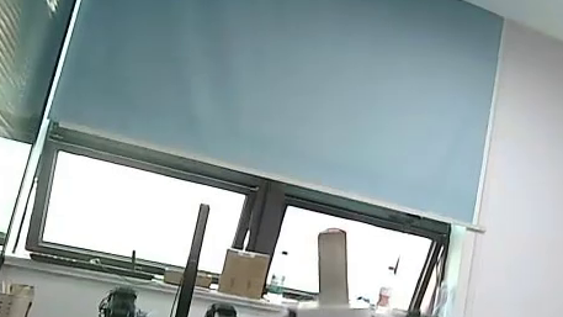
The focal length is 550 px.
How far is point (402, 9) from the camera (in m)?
2.407
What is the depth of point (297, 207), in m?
2.435
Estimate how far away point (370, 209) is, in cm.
251.5
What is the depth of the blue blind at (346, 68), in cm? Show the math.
Real span ≈ 170.7 cm
Endpoints: (83, 4), (491, 103)
Span in pixels = √((491 - 83)² + (103 - 4)²) = 420 px
Distance from the camera = focal length × real span / span in pixels = 550 × 170.7 / 420 = 223.5 cm
